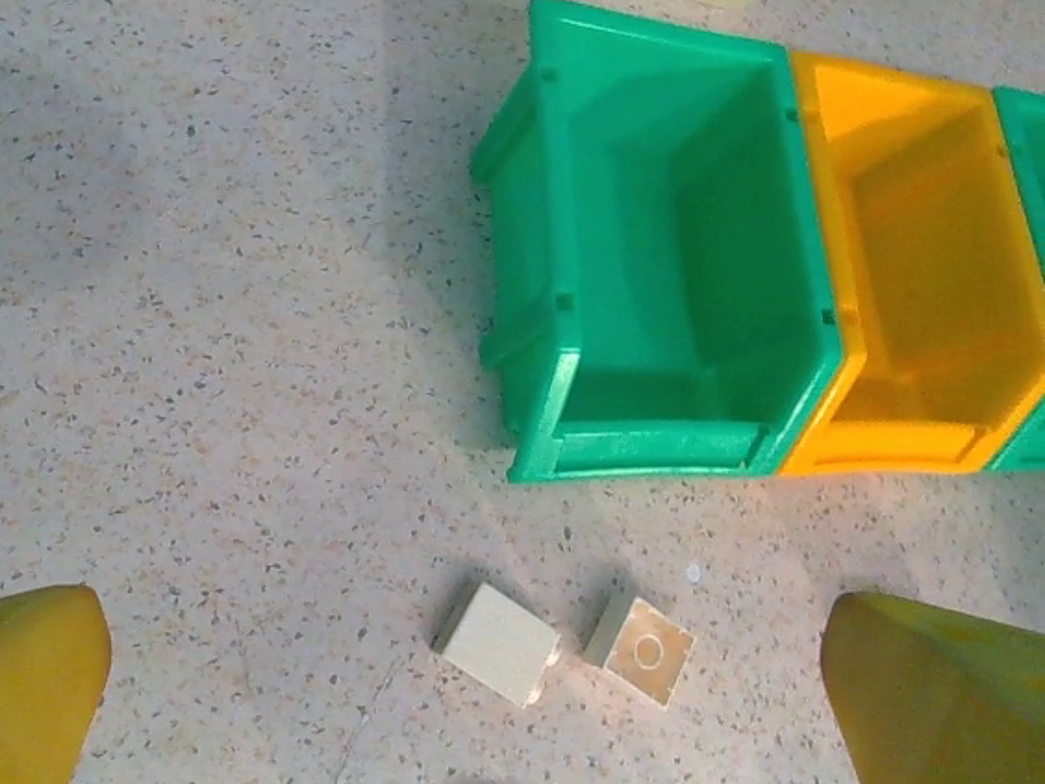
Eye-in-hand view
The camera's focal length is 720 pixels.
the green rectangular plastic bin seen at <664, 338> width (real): 13 cm
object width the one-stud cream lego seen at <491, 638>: 4 cm
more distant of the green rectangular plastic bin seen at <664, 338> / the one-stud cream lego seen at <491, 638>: The green rectangular plastic bin
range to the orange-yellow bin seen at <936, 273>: 36 cm
